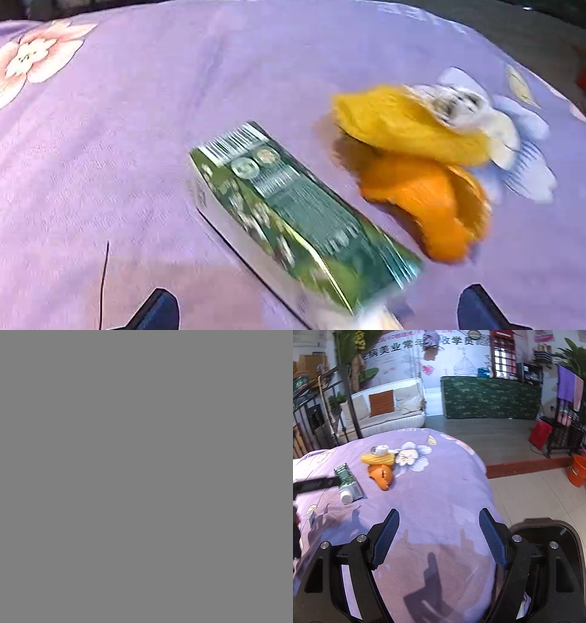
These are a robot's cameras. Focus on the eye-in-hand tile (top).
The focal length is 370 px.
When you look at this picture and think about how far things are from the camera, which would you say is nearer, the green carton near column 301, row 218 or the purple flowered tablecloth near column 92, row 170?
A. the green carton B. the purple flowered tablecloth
A.
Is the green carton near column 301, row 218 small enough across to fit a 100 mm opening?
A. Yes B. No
A.
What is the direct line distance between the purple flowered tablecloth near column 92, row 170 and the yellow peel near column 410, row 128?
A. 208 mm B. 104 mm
A.
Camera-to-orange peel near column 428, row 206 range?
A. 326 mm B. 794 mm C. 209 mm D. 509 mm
C.
